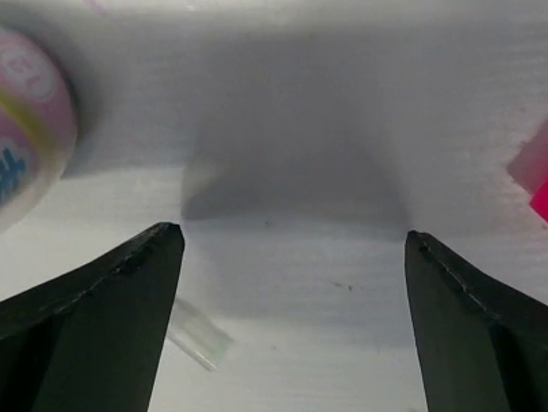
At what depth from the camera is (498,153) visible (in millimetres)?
138

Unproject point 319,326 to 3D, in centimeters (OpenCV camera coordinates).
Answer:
(1.5, 3.8, 17.4)

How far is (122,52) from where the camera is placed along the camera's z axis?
138 millimetres

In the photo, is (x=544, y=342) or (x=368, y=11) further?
(x=368, y=11)

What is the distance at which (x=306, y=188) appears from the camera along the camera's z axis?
150 millimetres

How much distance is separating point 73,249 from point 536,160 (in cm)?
13.8

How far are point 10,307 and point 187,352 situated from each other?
0.101 metres

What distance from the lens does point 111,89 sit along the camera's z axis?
14.3cm

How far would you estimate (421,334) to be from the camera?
0.411ft

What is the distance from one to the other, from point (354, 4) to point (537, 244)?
0.281ft

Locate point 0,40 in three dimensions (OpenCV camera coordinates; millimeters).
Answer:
(-60, -37, 120)

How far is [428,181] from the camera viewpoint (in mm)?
145

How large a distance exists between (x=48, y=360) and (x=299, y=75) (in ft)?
0.285

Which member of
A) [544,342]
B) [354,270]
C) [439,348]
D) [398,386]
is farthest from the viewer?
[398,386]

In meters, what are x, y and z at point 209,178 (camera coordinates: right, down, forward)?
(-0.018, -0.008, 0.153)

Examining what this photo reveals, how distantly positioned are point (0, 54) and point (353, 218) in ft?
0.315

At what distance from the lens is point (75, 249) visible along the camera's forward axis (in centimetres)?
17.0

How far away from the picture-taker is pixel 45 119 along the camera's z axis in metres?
0.125

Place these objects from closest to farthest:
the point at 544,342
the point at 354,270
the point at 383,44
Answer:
the point at 544,342 → the point at 383,44 → the point at 354,270

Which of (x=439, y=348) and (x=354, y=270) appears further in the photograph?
(x=354, y=270)

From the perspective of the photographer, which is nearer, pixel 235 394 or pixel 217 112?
pixel 217 112

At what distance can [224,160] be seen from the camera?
0.149 metres

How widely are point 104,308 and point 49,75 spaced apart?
0.060 meters
